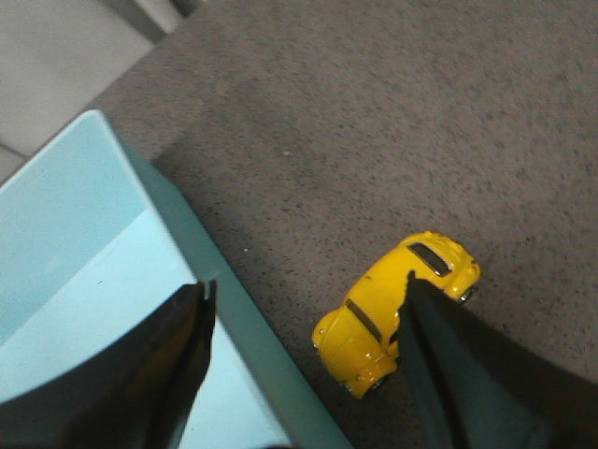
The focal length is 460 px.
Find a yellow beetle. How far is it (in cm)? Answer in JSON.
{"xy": [353, 339], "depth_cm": 24.9}
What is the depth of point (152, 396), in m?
0.08
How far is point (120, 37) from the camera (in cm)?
50.0
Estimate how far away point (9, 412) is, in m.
0.06
